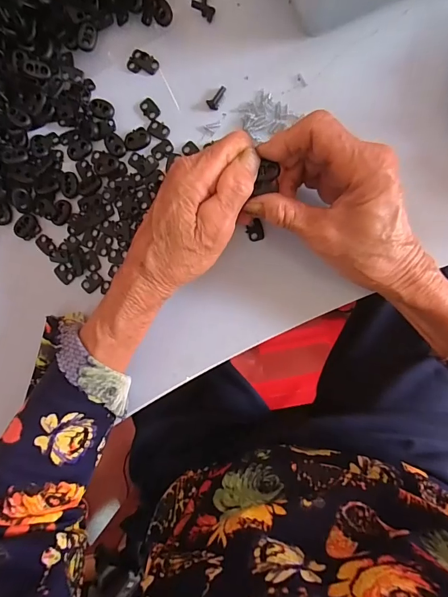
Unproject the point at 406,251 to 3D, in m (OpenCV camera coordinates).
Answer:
(0.113, -0.029, 0.231)

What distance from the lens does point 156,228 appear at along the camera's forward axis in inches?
9.11

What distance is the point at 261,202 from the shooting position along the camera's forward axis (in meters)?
0.24

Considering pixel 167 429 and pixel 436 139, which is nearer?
pixel 436 139

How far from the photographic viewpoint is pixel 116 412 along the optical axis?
0.28 m

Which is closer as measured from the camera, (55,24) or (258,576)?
(258,576)

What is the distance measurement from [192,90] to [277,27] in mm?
82

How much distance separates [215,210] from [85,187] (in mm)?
147

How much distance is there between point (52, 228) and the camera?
1.046ft

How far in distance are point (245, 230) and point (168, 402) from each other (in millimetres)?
238

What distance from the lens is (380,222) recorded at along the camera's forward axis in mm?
221

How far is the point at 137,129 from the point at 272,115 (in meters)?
0.11

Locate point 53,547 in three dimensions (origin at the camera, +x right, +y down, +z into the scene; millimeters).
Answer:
(-110, 160, 240)

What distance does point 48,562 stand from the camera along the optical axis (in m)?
0.23

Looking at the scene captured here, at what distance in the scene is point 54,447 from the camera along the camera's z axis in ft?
0.84

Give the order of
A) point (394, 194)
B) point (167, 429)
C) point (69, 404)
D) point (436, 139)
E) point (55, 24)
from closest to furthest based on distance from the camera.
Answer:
point (394, 194) < point (69, 404) < point (436, 139) < point (55, 24) < point (167, 429)

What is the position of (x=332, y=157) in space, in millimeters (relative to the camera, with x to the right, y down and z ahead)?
(63, -82, 216)

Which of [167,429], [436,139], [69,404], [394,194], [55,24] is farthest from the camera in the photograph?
[167,429]

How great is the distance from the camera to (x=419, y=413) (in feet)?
1.34

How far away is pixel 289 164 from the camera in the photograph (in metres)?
0.25

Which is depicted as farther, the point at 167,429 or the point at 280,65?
the point at 167,429

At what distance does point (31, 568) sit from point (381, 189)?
30.7cm

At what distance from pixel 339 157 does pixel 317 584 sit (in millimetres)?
258
